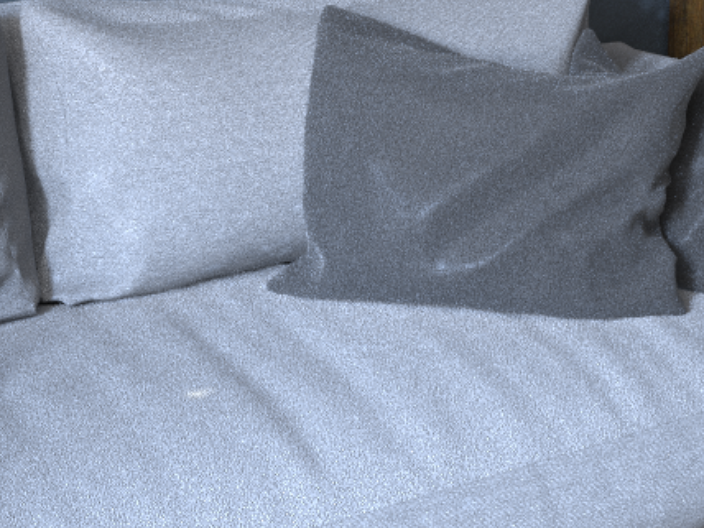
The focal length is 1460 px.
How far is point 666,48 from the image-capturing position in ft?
8.53

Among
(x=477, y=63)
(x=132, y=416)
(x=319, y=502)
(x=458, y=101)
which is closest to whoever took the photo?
(x=319, y=502)

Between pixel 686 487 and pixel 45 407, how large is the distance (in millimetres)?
690

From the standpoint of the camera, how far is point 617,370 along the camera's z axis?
1.63 m

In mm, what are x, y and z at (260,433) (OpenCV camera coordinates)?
(-93, 174, 1495)

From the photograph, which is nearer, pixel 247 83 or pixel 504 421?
pixel 504 421

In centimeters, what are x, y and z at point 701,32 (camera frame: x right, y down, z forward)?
(60, -40, 249)

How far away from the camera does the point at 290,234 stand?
6.21 ft

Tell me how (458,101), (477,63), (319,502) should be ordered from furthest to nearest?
(477,63) > (458,101) > (319,502)

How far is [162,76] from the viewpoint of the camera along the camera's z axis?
5.84 ft

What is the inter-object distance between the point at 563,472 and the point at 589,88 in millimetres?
485

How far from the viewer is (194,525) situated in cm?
138

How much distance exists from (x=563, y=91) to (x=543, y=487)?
50 centimetres

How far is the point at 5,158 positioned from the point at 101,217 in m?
0.14

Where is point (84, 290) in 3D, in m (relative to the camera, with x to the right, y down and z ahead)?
(-0.34, 0.03, 1.85)

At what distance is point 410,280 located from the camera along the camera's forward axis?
68.1 inches

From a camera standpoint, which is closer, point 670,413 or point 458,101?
point 670,413

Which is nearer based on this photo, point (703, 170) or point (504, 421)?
point (504, 421)

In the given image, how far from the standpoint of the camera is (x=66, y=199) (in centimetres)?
186

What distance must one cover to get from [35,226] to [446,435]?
0.69m

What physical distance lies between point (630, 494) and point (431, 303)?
14.0 inches

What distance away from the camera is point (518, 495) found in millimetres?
1485

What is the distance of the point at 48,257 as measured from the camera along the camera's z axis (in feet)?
6.18
